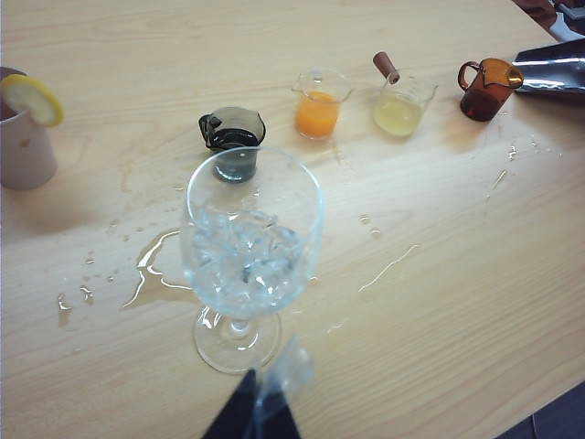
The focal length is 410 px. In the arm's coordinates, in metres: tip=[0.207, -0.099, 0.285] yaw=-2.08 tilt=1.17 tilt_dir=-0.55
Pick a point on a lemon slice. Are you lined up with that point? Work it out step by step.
Lemon slice: pixel (33, 100)
Where the gripper would land if lowered vertically: below the image
Gap right in the image ≈ -0.195 m
Gap up in the image ≈ 0.247 m
Image right, in the arm's axes = (cos(yaw), sin(yaw)) = (cos(-2.08), sin(-2.08)) = (-0.487, -0.873)
Image up, in the arm's axes = (-sin(yaw), cos(yaw)) = (0.873, -0.487)
Move = gap right × image right + gap up × image up = -0.195 × (-0.487, -0.873) + 0.247 × (0.873, -0.487) = (0.311, 0.050) m
New position = tip + move = (0.207, -0.099) + (0.311, 0.050) = (0.518, -0.049) m
Length of the move = √(0.311² + 0.050²) = 0.315 m
Lined up (within 0.02 m)? 0.315 ≥ 0.02, so no
